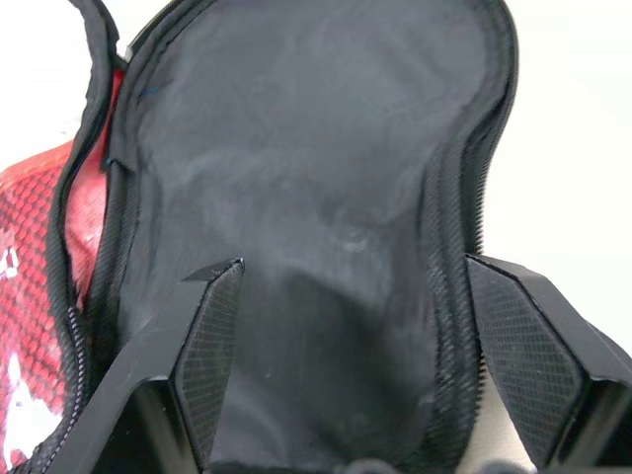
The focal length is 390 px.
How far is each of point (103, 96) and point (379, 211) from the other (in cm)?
13.8

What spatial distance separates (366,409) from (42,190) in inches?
5.61

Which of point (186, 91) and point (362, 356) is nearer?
point (362, 356)

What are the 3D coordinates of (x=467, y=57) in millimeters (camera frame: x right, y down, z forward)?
(61, -70, 148)

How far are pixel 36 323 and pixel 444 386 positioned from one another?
5.02 inches

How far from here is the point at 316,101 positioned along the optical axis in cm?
15.9

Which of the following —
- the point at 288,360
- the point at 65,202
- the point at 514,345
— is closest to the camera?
the point at 514,345

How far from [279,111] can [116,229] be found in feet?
0.258

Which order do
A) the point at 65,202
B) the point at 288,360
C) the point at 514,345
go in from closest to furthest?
the point at 514,345 < the point at 288,360 < the point at 65,202

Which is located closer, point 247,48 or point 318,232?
point 318,232

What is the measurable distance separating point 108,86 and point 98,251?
0.085 metres

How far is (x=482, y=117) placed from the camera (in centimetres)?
13.2

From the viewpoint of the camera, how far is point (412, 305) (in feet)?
0.343

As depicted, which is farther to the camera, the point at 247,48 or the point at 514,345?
the point at 247,48

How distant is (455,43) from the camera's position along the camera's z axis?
152 mm

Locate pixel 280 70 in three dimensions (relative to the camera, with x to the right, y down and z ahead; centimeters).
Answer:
(-1.3, -7.5, 17.1)

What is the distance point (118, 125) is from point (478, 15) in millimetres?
161

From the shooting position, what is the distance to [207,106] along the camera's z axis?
16.1cm

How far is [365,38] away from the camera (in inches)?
6.44

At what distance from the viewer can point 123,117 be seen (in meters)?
0.176

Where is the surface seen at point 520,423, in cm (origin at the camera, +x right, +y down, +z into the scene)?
(4.1, 3.6, 7.5)

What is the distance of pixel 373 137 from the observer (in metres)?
0.143

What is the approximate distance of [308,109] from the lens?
6.15 inches
